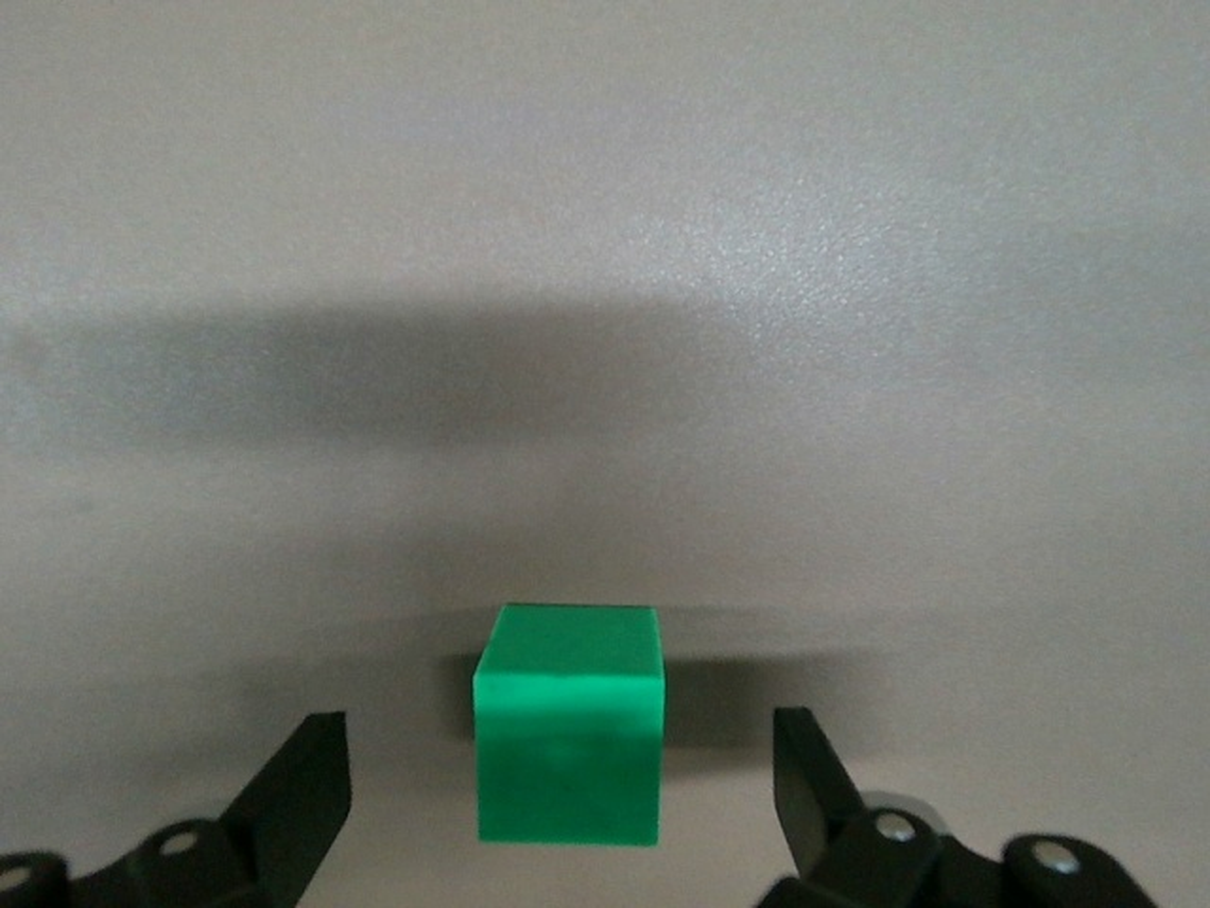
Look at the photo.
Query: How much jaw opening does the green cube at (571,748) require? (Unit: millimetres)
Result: roughly 35 mm
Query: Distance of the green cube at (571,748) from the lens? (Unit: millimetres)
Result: roughly 135 mm
